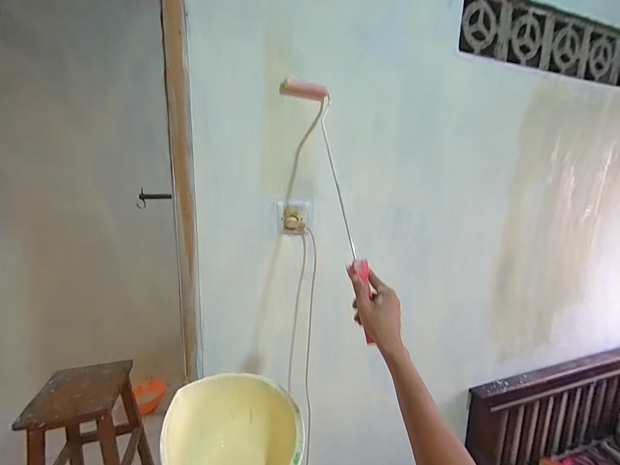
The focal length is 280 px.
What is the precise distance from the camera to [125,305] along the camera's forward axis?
212.9cm

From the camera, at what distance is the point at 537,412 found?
1288 millimetres

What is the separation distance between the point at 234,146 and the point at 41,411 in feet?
4.08

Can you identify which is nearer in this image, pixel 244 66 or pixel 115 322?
pixel 244 66

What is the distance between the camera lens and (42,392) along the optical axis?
1113 mm

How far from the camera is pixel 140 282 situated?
2163mm

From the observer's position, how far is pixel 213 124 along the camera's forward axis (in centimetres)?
60.9

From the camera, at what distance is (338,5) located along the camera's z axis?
643 mm

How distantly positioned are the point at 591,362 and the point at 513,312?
2.097ft

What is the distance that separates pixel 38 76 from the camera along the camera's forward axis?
163.6 centimetres

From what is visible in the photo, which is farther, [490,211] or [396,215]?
[490,211]

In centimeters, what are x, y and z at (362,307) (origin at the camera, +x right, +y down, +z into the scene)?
(8.3, 12.0, 44.0)

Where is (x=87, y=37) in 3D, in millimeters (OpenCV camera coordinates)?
(-1227, -1075, 1516)

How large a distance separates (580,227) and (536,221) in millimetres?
290

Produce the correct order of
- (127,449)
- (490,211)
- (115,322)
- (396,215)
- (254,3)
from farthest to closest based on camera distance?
(115,322), (127,449), (490,211), (396,215), (254,3)

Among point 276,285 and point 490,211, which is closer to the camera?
point 276,285

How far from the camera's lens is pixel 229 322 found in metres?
0.72

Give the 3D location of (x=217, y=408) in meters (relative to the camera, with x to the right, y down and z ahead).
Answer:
(-0.189, 0.358, 0.561)

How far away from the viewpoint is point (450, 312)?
1112 millimetres

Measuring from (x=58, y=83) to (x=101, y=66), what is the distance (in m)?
0.29

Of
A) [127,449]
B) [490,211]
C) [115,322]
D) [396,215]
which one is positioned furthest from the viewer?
[115,322]

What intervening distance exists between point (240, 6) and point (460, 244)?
3.212 feet

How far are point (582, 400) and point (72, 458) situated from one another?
249.5 cm
